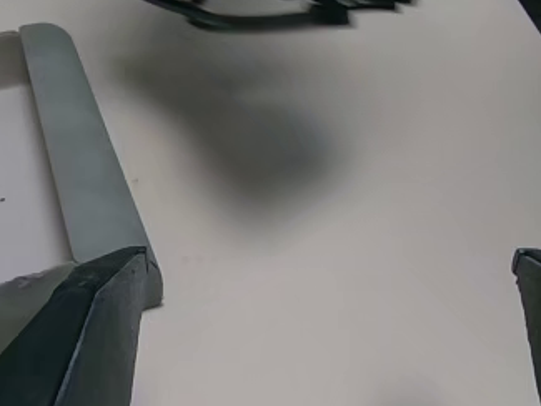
In the depth comparison of the surface at (95, 403) and the surface at (450, 55), the closer one is the surface at (95, 403).
In camera coordinates, the surface at (348, 302) has a depth of 19 cm.
Taking depth into account, the surface at (450, 55) and the surface at (350, 55) are 5 cm apart.
From where the picture was taken, the surface at (438, 356) is about 18 cm away.
Relative to the camera, the surface at (79, 303) sits at a depth of 10 cm.
The range from the camera to the surface at (350, 55) is 31 cm.
distance from the surface at (95, 403) to the surface at (438, 356) is roughly 11 cm
